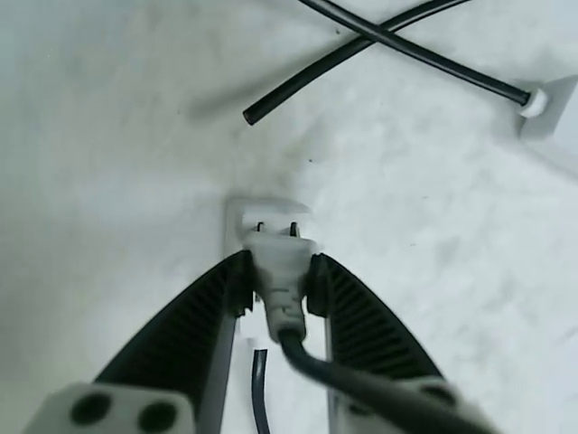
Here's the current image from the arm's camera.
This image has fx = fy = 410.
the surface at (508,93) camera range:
6.1 in.
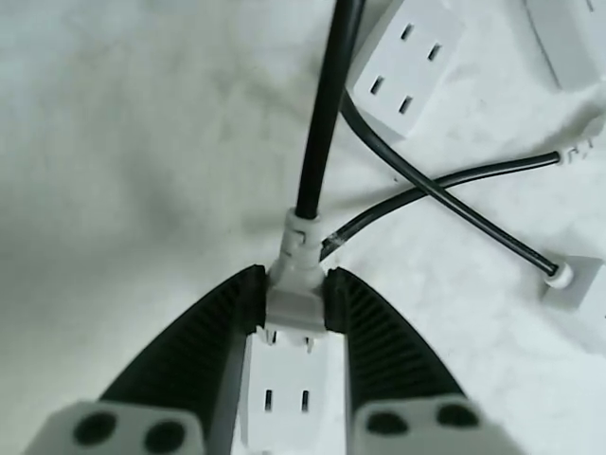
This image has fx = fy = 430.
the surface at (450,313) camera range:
6.6 in.
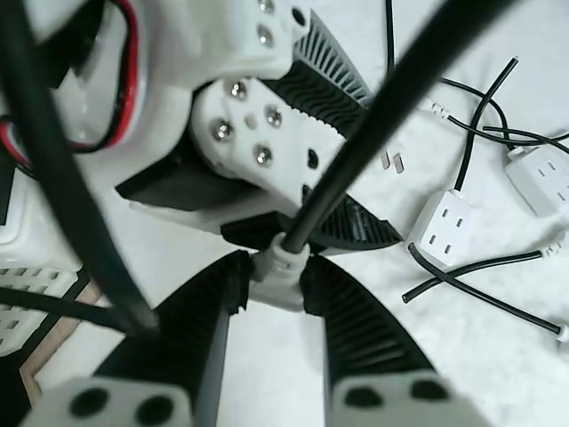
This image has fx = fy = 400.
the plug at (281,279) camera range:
5.0 in.
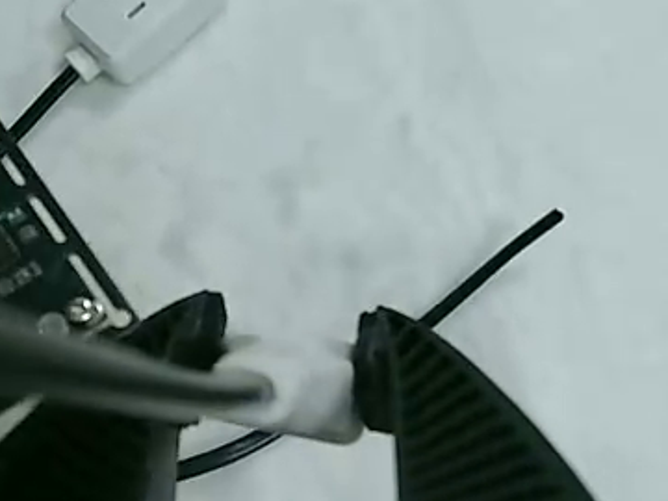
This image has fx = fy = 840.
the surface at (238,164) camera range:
10.2 in.
